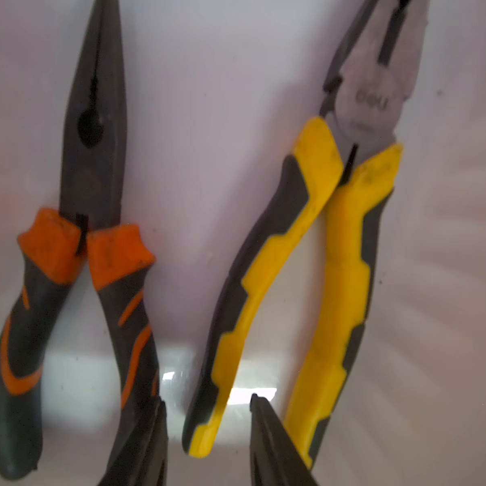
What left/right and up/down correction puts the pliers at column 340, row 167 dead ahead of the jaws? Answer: right by 3.7 cm; up by 7.2 cm
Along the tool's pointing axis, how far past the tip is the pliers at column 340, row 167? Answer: 2.2 cm
